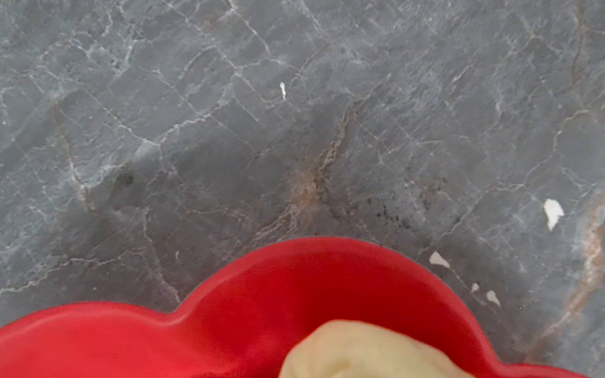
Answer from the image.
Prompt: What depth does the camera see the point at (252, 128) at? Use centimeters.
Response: 16.9 cm.

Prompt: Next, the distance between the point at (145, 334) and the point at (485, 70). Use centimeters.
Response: 14.2 cm.

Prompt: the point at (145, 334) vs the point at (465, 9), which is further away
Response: The point at (465, 9).

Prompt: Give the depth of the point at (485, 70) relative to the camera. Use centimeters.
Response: 15.3 cm.

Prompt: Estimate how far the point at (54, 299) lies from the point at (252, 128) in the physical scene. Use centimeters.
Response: 9.7 cm.

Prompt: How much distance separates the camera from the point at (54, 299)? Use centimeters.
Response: 17.9 cm.

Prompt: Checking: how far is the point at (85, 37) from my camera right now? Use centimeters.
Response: 18.2 cm.

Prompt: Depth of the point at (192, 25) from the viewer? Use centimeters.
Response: 17.4 cm.

